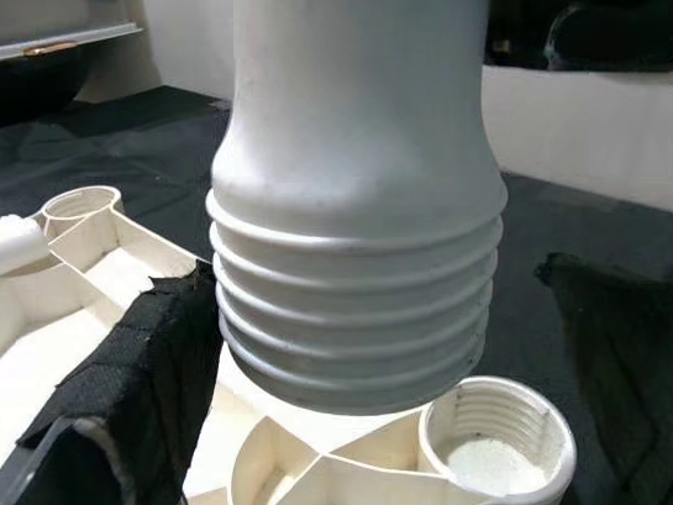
what is distance of the point at (615, 325) to the camera
I need it in centimeters. Use a full sentence.
=> The z-distance from the camera to the point at (615, 325) is 7.6 cm.
Which sits closer to the camera, the point at (461, 189) or the point at (289, 496), in this frame? Use a full sentence.
=> Looking at the point at (461, 189) and the point at (289, 496), the camera sits closer to the point at (461, 189).
Need depth of the point at (646, 54) from the camera. I need it in centimeters. Use a full sentence.
=> From the viewpoint of this photo, the point at (646, 54) is 7.2 cm away.
Tell me how far it is between the point at (415, 154) and the point at (461, 189). I need it in centimeters. Use a full sentence.
=> The point at (415, 154) and the point at (461, 189) are 0.8 cm apart.
